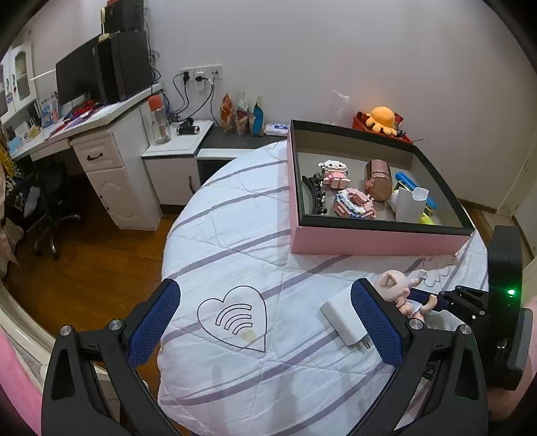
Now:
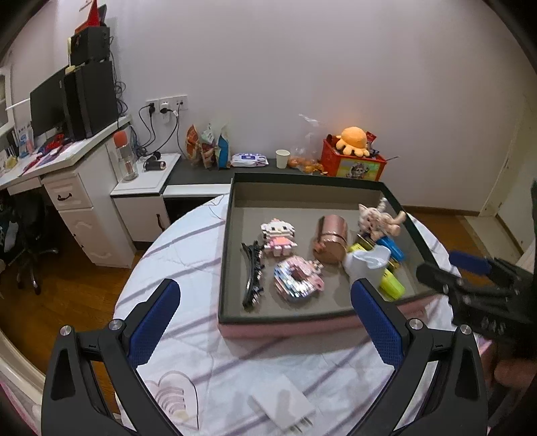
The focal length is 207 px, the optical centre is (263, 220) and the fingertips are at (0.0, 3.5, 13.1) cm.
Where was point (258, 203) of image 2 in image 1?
[310, 150]
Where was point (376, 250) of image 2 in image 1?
[416, 190]
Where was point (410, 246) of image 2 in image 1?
[441, 198]
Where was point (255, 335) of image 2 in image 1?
[322, 249]
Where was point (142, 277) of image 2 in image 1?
[205, 201]
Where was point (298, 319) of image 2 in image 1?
[366, 226]
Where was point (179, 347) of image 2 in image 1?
[248, 261]
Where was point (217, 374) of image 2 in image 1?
[287, 287]
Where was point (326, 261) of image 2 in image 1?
[375, 198]
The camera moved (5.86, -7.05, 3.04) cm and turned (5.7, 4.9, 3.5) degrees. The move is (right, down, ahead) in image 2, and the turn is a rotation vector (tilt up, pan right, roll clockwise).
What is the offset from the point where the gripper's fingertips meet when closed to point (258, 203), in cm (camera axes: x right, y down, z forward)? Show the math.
In image 1: (310, 150)
Lens distortion: too large to triangulate
Depth by eye ≈ 35.3 cm
Right of the camera = (x − centre x) × depth ÷ focal length = (258 − 263) × 35.3 ÷ 207 = -0.9 cm
Down from the camera = (y − centre y) × depth ÷ focal length = (203 − 220) × 35.3 ÷ 207 = -2.9 cm
From the fingertips = (right, down, depth) − fingertips = (-0.9, -2.9, 35.3) − (0.0, 3.5, 13.1) = (-0.9, -6.4, 22.2) cm
Between the fingers? no
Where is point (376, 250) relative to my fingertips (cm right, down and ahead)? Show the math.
In image 1: (416, 190)
Lens distortion: too large to triangulate
Depth by eye ≈ 23.6 cm
Right of the camera ≈ 14.5 cm
Down from the camera ≈ 3.8 cm
From the fingertips = (right, down, depth) − fingertips = (14.5, 3.8, 23.6) − (0.0, 3.5, 13.1) = (14.5, 0.3, 10.5) cm
Between the fingers? no
